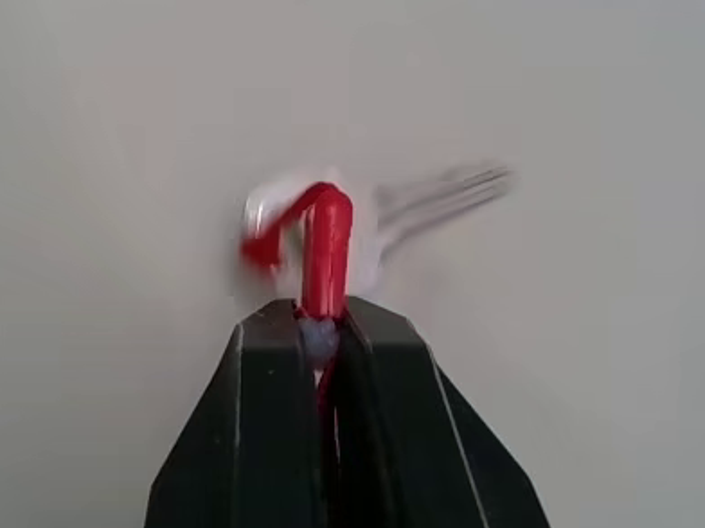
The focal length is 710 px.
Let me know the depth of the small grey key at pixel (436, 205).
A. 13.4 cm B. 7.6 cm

A

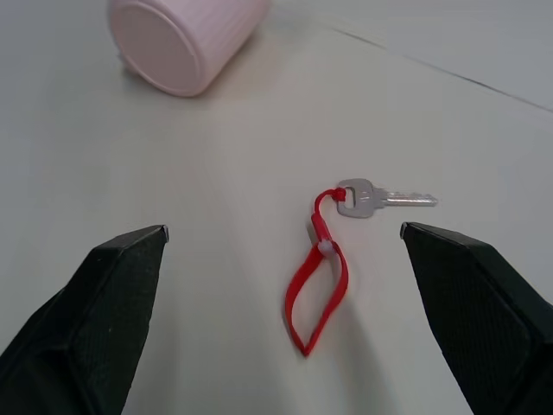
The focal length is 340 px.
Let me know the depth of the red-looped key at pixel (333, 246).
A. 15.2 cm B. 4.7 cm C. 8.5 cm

A

